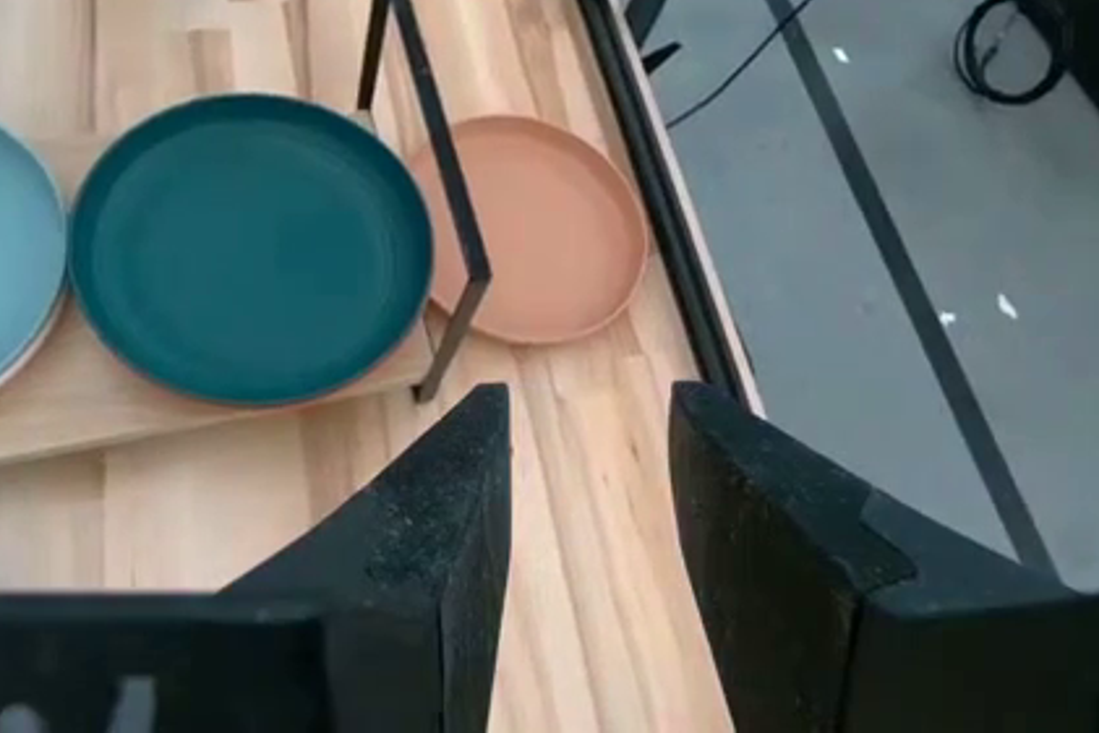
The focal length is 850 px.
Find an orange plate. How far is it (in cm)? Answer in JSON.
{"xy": [557, 202], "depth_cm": 64.8}
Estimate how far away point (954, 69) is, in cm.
221.7
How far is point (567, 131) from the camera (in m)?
0.66
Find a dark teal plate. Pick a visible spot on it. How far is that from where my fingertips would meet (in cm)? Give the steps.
Where the fingertips would meet: pixel (600, 412), depth ≈ 10.9 cm
Dark teal plate: pixel (249, 215), depth ≈ 48.6 cm
Forward = object depth - fingertip depth = 48.6 - 10.9 = 37.7 cm
Right of the fingertips ≈ -16.4 cm
Down from the fingertips ≈ -4.8 cm
Straight-line distance = √(forward² + right² + down²) = √(37.7² + (-16.4)² + (-4.8)²) = 41.4 cm
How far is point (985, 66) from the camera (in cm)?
221.2
